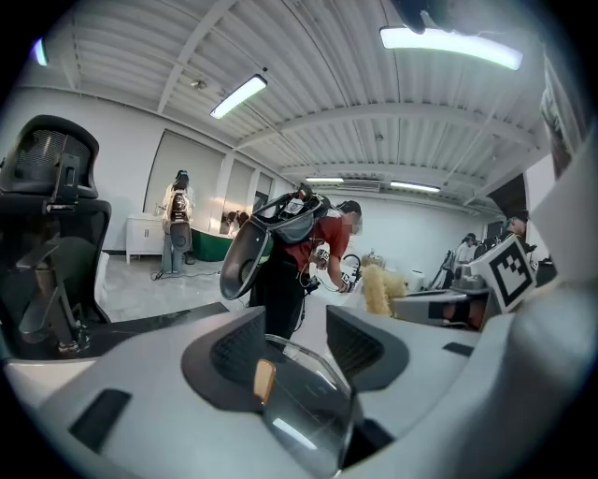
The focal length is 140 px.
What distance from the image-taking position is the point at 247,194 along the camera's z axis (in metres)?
3.770

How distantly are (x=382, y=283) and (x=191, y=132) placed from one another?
3755 millimetres

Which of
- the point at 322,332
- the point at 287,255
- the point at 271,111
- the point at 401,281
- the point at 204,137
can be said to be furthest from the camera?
the point at 204,137

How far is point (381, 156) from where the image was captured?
2.497 metres

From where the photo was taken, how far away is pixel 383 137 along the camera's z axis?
192.1cm

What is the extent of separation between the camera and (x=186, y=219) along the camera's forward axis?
1.695 metres

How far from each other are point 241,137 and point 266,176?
1.559 metres

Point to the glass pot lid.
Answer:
(301, 411)

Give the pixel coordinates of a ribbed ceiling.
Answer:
(449, 122)

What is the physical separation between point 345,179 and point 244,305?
3979mm

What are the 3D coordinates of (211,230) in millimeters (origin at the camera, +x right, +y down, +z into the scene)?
(-2112, -194, 3168)

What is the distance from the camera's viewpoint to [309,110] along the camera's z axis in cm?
175.3

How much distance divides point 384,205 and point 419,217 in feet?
3.595

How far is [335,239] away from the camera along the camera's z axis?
0.832 m

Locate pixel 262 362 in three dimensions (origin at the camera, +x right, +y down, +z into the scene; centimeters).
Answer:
(-5.1, 18.1, 16.3)

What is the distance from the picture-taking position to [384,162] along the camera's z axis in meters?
2.663

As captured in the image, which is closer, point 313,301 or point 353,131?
point 313,301

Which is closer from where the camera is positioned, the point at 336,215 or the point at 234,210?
the point at 336,215

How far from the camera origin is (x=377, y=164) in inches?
109.79
